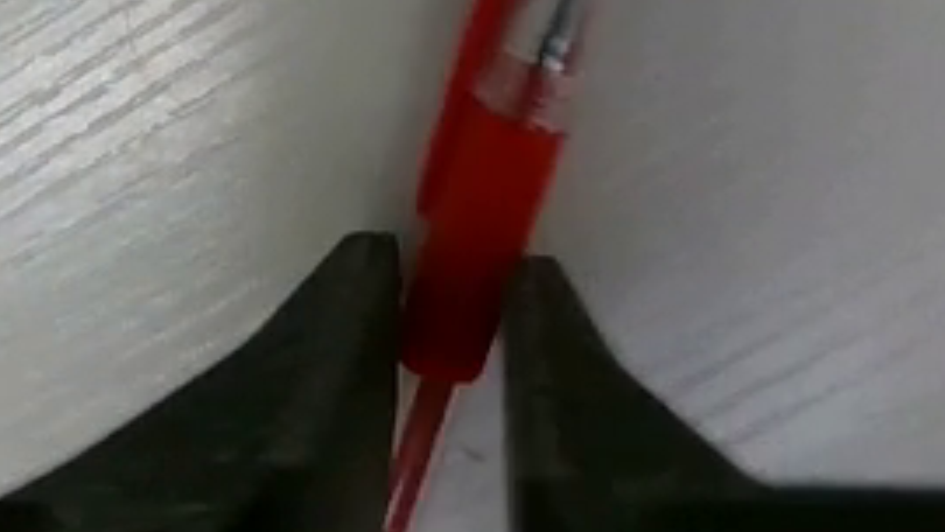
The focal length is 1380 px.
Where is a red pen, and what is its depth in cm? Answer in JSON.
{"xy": [505, 117], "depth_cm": 14.1}
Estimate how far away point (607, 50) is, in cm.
14.7
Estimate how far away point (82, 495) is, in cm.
8.0
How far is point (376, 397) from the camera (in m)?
0.126
